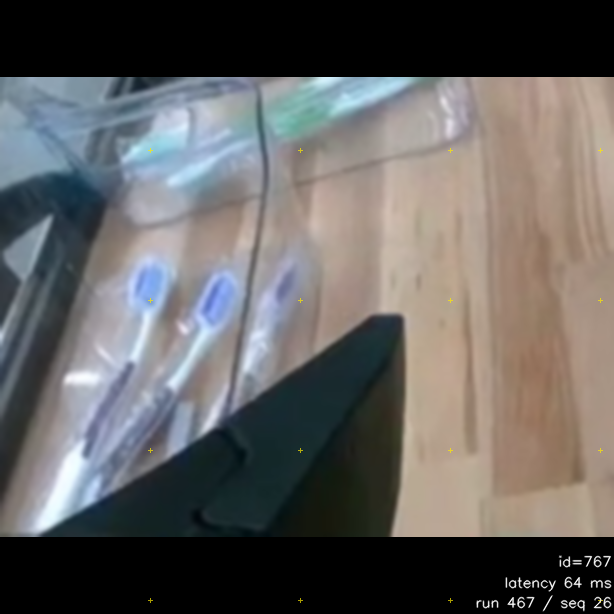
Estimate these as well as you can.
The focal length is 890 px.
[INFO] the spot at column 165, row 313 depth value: 50.1 cm
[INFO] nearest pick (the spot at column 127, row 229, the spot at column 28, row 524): the spot at column 28, row 524
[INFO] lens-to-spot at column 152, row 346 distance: 48.7 cm
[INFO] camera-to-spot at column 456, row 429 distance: 38.8 cm
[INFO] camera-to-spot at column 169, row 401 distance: 45.7 cm
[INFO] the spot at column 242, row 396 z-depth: 44.7 cm
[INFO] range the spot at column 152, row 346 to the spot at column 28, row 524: 10.0 cm
